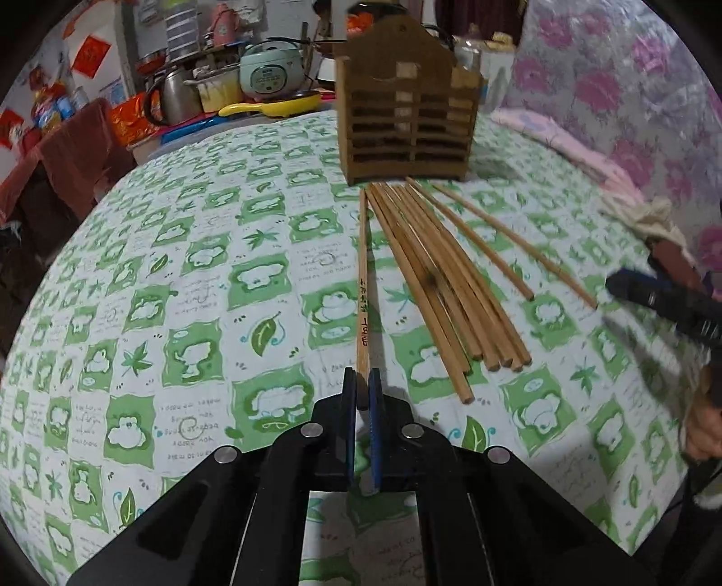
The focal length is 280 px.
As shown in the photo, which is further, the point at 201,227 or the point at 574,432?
the point at 201,227

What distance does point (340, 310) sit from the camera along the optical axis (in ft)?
0.544

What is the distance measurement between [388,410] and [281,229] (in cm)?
18.0

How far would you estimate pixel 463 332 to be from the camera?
0.501 ft

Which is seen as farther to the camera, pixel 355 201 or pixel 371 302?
pixel 355 201

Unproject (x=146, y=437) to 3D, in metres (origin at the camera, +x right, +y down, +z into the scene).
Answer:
(-0.119, 0.071, 0.106)

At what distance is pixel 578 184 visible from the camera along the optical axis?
0.333 meters

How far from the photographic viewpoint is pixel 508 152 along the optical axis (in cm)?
37.7

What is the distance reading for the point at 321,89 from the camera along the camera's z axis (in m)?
0.704

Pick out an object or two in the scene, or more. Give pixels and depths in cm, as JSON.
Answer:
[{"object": "single chopstick", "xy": [362, 289], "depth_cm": 17.4}, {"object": "wooden utensil holder", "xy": [409, 122], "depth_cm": 22.7}, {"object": "green-and-white tablecloth", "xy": [190, 289], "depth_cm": 17.5}]

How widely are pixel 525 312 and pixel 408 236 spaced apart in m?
0.106

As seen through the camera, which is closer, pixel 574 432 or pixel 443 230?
pixel 574 432

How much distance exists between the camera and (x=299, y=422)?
0.404ft

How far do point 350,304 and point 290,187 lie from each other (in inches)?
6.73

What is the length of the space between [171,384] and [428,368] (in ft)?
0.482

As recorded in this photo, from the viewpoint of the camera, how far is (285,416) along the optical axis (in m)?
0.124

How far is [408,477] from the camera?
61 millimetres

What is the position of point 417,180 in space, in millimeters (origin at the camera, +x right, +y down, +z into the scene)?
(60, -139, 279)
